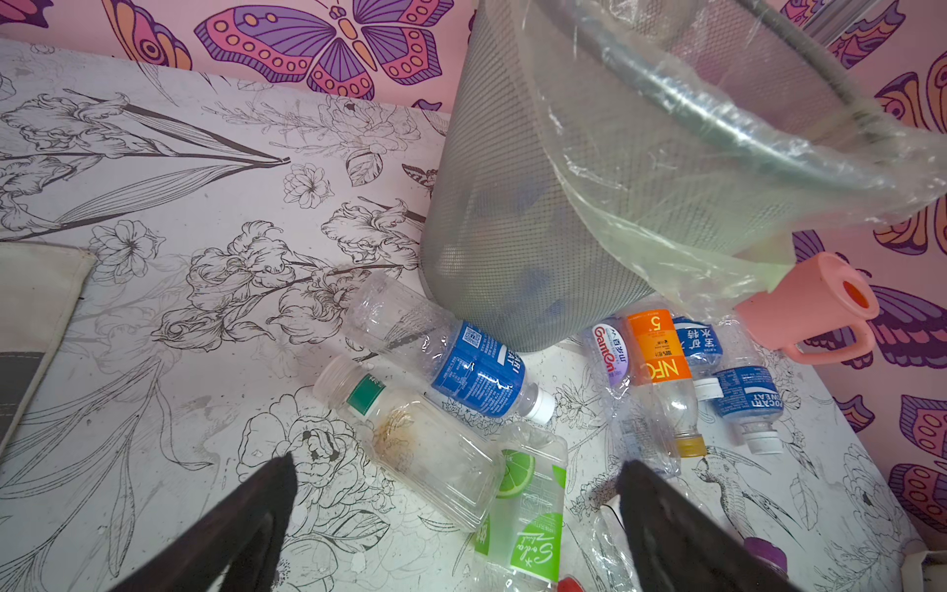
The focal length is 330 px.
[request] Can you estimate how far the blue-labelled bottle at (396, 321) is from the pink watering can at (823, 299)?
[reply] Approx. 56.0 centimetres.
[request] Can the hand, opened 14 centimetres, get around the blue-labelled bottle at (396, 321)? (yes/no)
[reply] Yes.
[request] The blue-labelled bottle at (396, 321), length end to end?
[reply] Approx. 22.8 centimetres.
[request] For the pink watering can and the blue-labelled bottle at (396, 321), which is farther from the camera?
[reply] The pink watering can.
